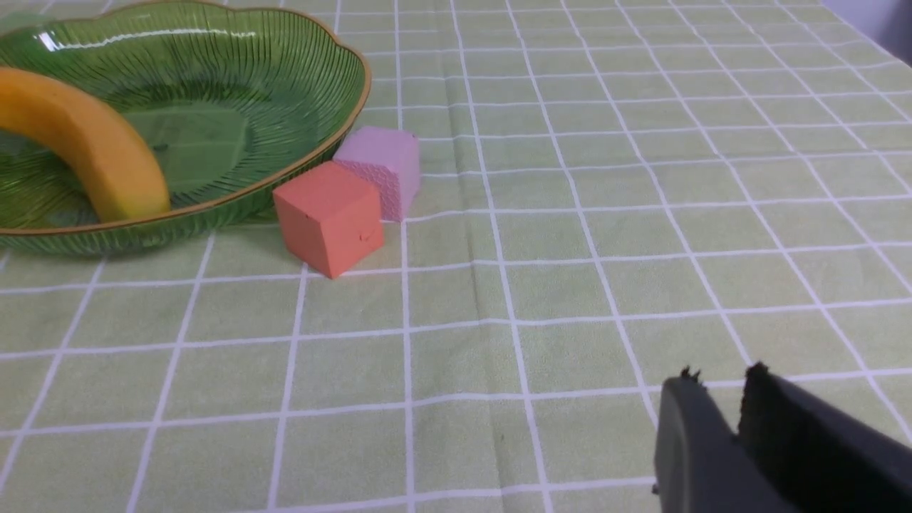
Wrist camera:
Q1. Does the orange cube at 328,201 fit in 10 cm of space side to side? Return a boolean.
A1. true

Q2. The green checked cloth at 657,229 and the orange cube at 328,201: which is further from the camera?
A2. The green checked cloth, I'd say.

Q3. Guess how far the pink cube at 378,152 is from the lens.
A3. Approximately 0.348 m.

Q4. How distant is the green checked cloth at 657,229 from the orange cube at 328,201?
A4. Best guess: 0.184 m.

